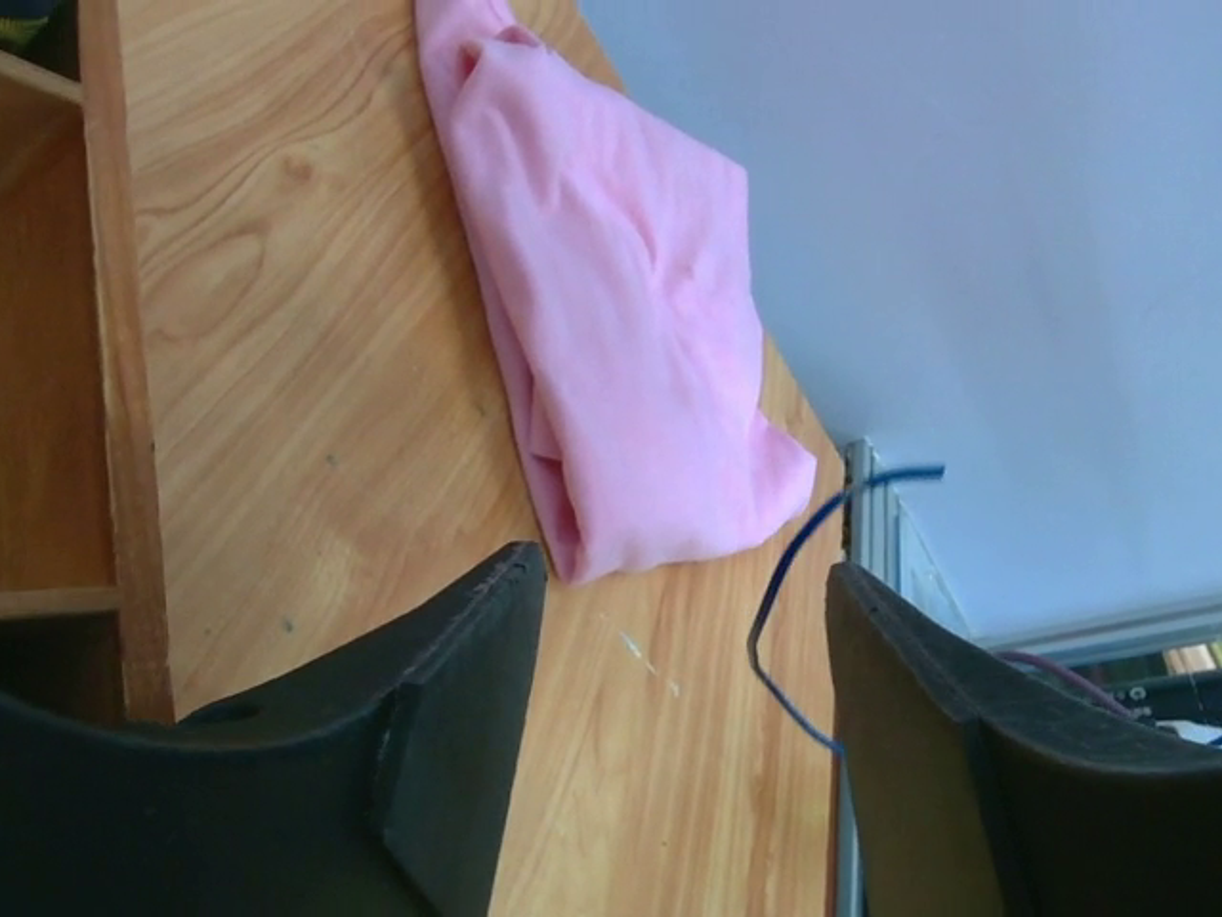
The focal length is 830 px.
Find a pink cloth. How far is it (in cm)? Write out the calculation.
Location: (602, 205)
Opposite edges: (568, 66), (695, 558)
Apparent size = √((695 − 568)² + (558 − 66)²) = 508 px
Actual size ≈ 20.1 cm
Depth = focal length × actual size / apparent size = 830 × 20.1 / 508 = 32.8 cm
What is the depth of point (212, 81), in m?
0.217
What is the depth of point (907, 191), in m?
0.553
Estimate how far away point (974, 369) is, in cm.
63.5
